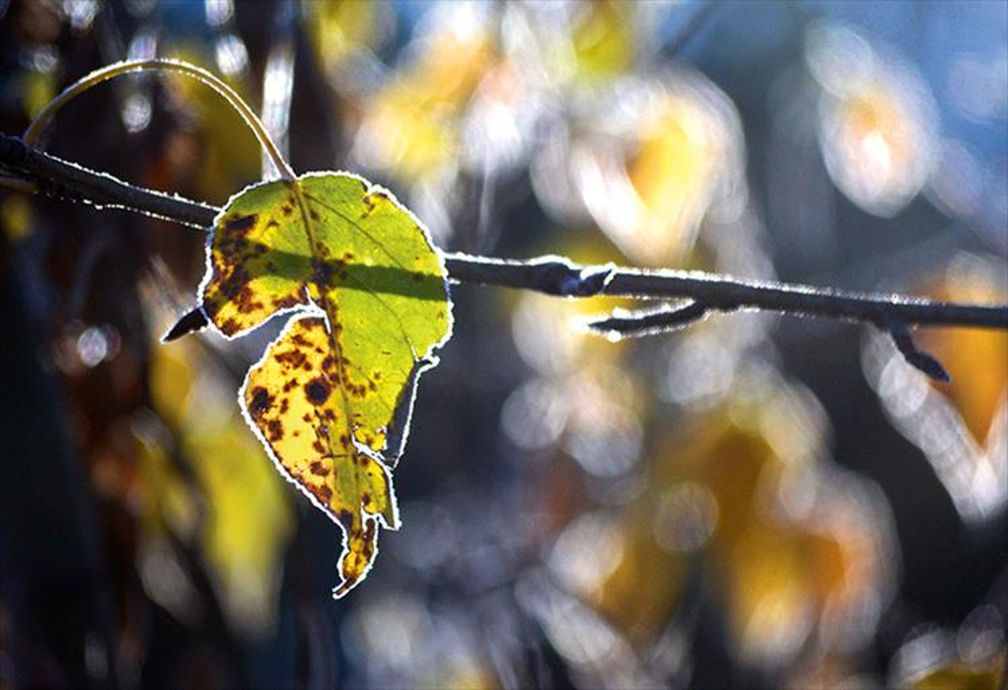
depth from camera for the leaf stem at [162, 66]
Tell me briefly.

The estimated depth of the leaf stem at [162, 66] from the camera is 27.8 cm.

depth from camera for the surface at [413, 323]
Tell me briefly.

The estimated depth of the surface at [413, 323] from the camera is 26.7 cm.

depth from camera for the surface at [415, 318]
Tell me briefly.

The estimated depth of the surface at [415, 318] from the camera is 26.7 cm.

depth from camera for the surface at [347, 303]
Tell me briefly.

The estimated depth of the surface at [347, 303] from the camera is 27.1 cm.

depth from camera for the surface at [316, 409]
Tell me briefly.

The estimated depth of the surface at [316, 409] from the camera is 27.2 cm.

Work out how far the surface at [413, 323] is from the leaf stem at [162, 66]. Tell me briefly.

The Euclidean distance from the surface at [413, 323] to the leaf stem at [162, 66] measures 5.8 cm.

